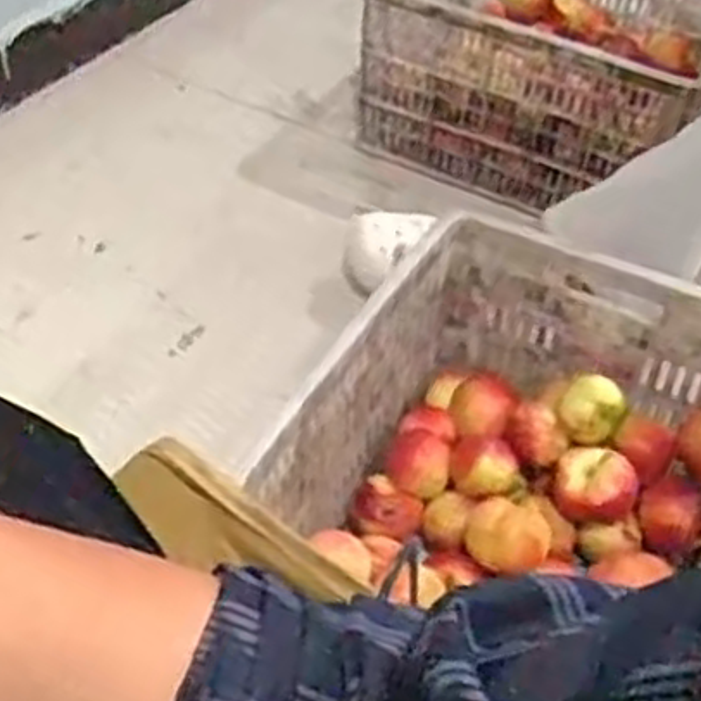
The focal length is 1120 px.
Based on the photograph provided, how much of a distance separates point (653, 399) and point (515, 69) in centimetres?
46.9

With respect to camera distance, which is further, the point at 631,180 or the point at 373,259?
the point at 373,259

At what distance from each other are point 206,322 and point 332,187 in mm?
303

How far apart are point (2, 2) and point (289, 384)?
0.68 meters

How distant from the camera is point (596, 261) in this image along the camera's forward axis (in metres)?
1.01

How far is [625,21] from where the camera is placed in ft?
5.08

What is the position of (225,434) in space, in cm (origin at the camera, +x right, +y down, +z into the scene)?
(-13.4, 8.9, 120.4)

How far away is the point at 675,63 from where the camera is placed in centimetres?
144.0

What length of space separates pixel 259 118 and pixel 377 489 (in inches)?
28.91

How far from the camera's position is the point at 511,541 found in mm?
962

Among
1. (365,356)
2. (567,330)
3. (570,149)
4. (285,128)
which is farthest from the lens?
(285,128)

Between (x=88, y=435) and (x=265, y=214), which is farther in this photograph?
(x=265, y=214)

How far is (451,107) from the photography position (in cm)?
141.7

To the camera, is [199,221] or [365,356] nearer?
[365,356]

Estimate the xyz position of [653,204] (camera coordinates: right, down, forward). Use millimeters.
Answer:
(297, -143, 1092)

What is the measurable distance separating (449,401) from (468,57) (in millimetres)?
479

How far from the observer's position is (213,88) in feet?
5.29

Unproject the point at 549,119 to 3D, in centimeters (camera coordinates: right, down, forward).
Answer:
(24.3, -28.1, 136.0)

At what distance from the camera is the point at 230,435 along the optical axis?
47.33 inches

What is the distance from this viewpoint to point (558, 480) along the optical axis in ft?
3.31

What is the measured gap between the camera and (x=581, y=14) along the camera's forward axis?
152.2 centimetres

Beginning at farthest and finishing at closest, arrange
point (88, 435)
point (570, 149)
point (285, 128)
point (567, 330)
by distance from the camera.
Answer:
point (285, 128)
point (570, 149)
point (88, 435)
point (567, 330)

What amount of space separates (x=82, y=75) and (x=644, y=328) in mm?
932
